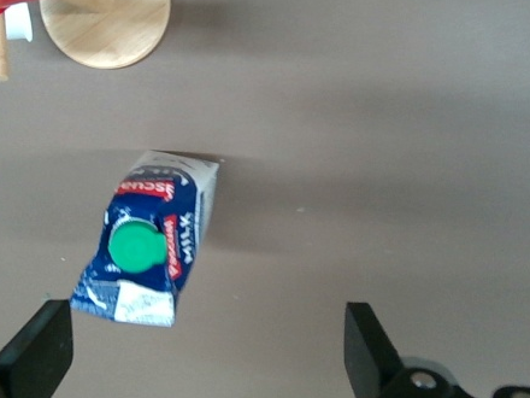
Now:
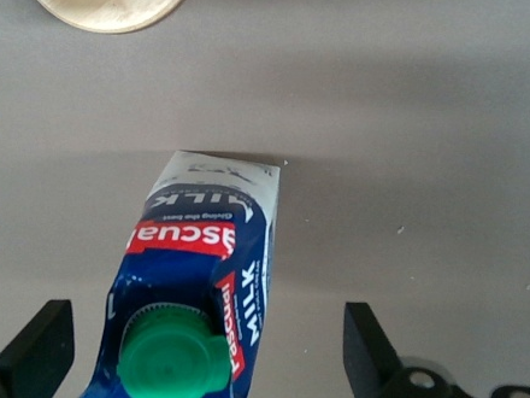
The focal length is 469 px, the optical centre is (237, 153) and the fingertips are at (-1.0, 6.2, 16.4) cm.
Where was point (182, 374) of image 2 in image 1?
[141, 253]
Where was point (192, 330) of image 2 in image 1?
[148, 230]
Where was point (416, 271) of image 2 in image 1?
[312, 239]
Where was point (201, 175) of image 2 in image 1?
[160, 162]
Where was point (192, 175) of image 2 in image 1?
[155, 162]
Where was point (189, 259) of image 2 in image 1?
[148, 199]
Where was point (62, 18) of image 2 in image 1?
[72, 57]
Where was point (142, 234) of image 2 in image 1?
[123, 185]
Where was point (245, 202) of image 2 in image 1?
[183, 175]
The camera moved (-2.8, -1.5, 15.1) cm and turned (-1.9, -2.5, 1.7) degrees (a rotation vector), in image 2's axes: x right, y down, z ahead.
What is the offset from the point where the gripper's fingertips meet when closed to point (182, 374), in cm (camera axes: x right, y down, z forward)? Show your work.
Same point in image 1: (141, 253)
Lens distortion: small
Corrected for the turn = (141, 253) rotated by (1.9, 2.5, -1.7) degrees = (165, 239)
Disparity in y = 239 - 374 = -135 px
Pixels from centre = 239 - 153 = 86 px
Depth = (focal length · move down - pixels from centre · move ahead) / disparity = (469 · (-1.5) - 86 · 15.1) / (-135) = (-703.5 - 1298.6) / (-135) = -2002.1 / (-135) = 14.8 cm
Right of the camera = (x - centre x) · depth / focal length = (182 - 237) · 14.8 / 469 = -1.7 cm
Down from the camera = (y - centre y) · depth / focal length = (374 - 153) · 14.8 / 469 = 7.0 cm
Offset = (right, down, depth) - fingertips = (-1.7, 7.0, 14.8) - (-1.0, 6.2, 16.4) = (-0.7, 0.8, -1.6) cm
Between the fingers? yes
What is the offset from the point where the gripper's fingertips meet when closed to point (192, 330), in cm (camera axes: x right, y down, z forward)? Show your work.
Same point in image 1: (148, 230)
Lens distortion: small
Corrected for the turn = (148, 230) rotated by (1.9, 2.5, -1.7) degrees = (171, 216)
Disparity in y = 216 - 330 = -114 px
Pixels from centre = 216 - 153 = 63 px
Depth = (focal length · move down - pixels from centre · move ahead) / disparity = (469 · (-1.5) - 63 · 15.1) / (-114) = (-703.5 - 951.3) / (-114) = -1654.8 / (-114) = 14.5 cm
Right of the camera = (x - centre x) · depth / focal length = (192 - 237) · 14.5 / 469 = -1.4 cm
Down from the camera = (y - centre y) · depth / focal length = (330 - 153) · 14.5 / 469 = 5.5 cm
Offset = (right, down, depth) - fingertips = (-1.4, 5.5, 14.5) - (-1.0, 6.2, 16.4) = (-0.4, -0.7, -1.9) cm
Between the fingers? yes
